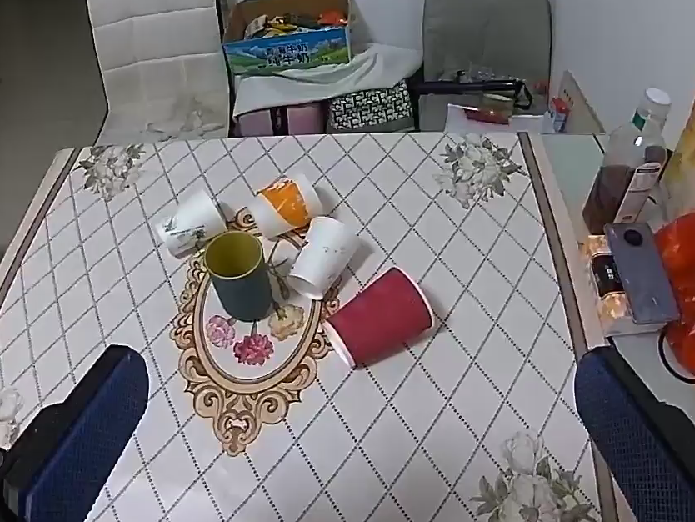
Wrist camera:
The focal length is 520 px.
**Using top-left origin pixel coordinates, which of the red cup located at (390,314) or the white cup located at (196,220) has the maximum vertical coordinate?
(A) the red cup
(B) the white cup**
(A)

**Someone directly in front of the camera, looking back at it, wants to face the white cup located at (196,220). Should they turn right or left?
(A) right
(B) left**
(A)

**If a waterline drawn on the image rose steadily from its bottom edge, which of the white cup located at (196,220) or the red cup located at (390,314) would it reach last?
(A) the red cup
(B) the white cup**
(B)

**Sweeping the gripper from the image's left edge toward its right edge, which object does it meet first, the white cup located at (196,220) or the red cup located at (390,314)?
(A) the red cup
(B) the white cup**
(B)

